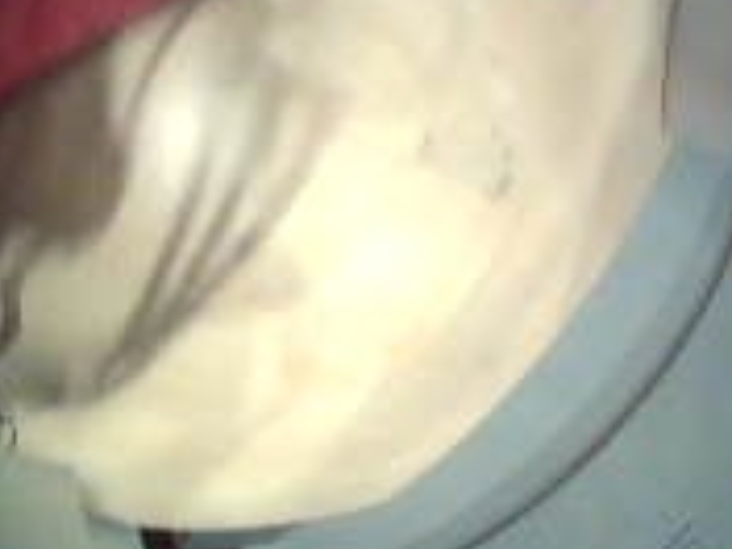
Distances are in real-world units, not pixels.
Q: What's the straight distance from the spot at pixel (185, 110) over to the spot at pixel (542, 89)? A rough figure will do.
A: 130 mm
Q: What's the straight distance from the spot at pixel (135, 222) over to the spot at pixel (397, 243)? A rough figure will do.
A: 83 mm
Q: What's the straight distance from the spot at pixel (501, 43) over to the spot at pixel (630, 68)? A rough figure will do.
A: 135 mm
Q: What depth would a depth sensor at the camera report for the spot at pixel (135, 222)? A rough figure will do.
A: 69 mm
